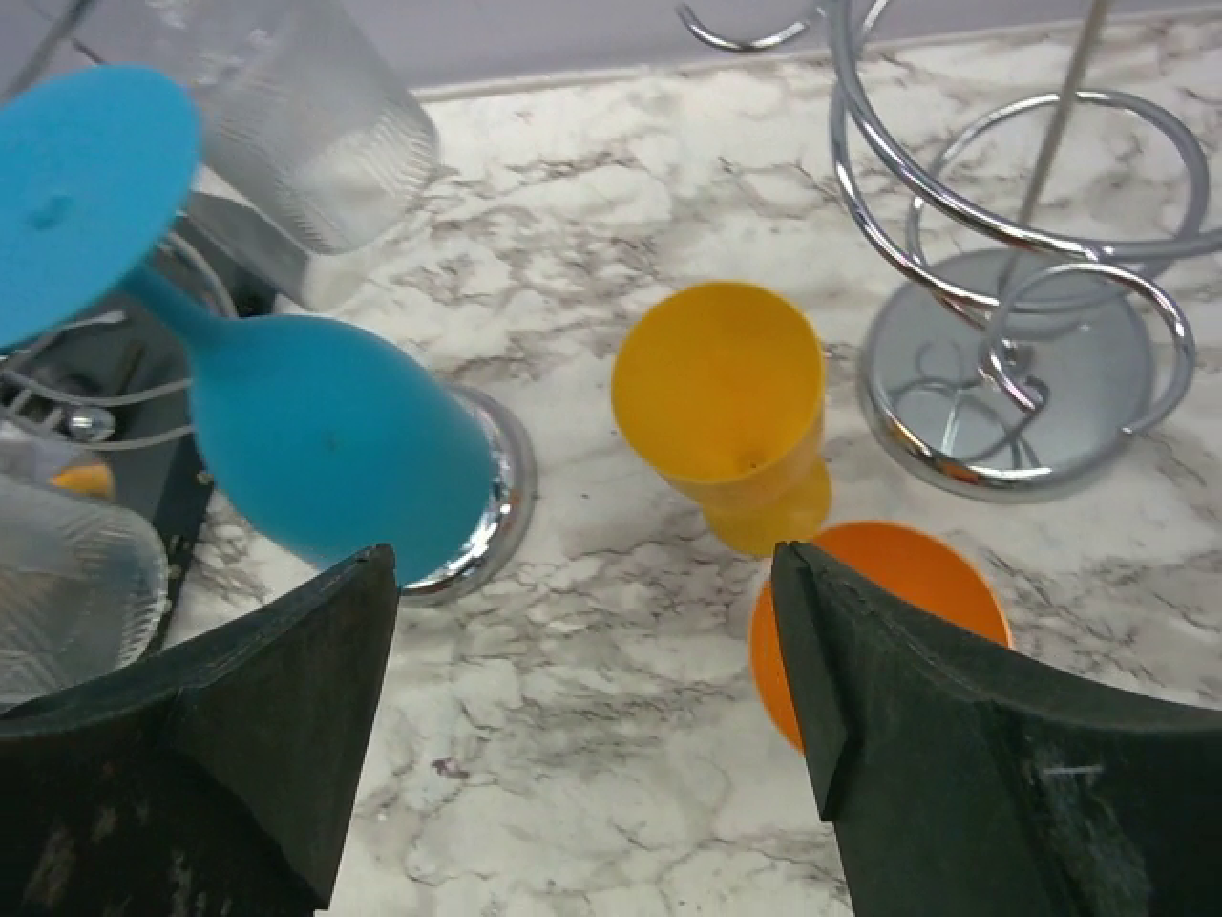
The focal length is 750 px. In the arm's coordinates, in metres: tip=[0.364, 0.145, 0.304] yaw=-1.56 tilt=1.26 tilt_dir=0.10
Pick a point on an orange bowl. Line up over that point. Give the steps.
Orange bowl: pixel (919, 568)
Going straight down, the gripper lands at: (755, 684)
Offset right in the picture ~ 0.075 m
Offset up in the picture ~ 0.021 m
Picture right, in the arm's axes = (cos(yaw), sin(yaw)) = (cos(-1.56), sin(-1.56)) = (0.011, -1.000)
Picture up, in the arm's axes = (-sin(yaw), cos(yaw)) = (1.000, 0.011)
Move = offset right * picture right + offset up * picture up = 0.075 * (0.011, -1.000) + 0.021 * (1.000, 0.011) = (0.022, -0.075) m
Goal = tip + move = (0.364, 0.145) + (0.022, -0.075) = (0.386, 0.070) m
Length of the move = sqrt(0.022**2 + (-0.075)**2) = 0.078 m
Lined up before moving (within 0.02 m)? 0.078 >= 0.02, so no
